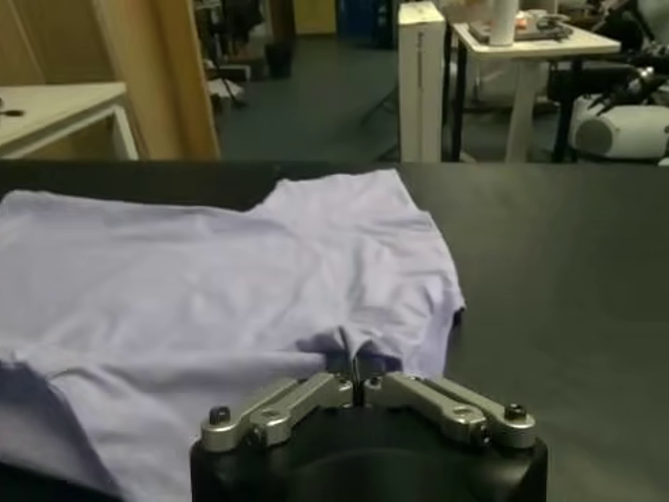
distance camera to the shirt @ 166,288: 373 mm.
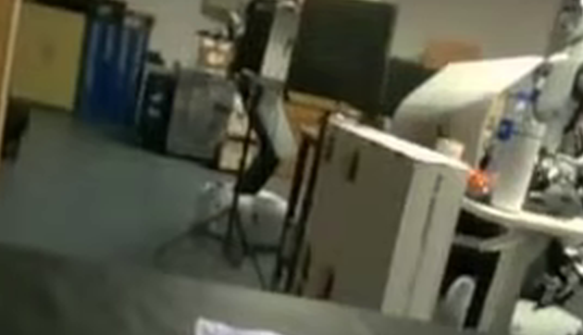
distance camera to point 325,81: 2343 mm.
